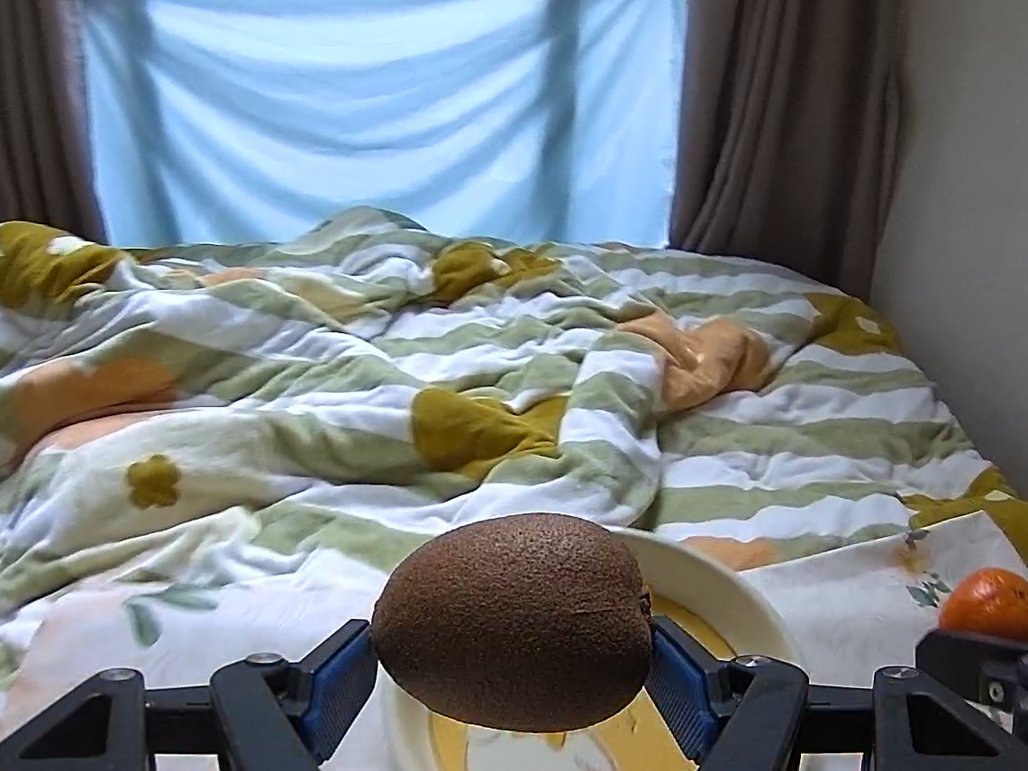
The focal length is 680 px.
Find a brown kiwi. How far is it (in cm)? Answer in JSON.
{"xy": [516, 621], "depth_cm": 12.0}
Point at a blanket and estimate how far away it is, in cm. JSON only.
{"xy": [136, 441], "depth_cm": 66.4}
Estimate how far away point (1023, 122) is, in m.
0.685
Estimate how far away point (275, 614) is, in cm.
34.9
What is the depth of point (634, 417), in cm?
72.9
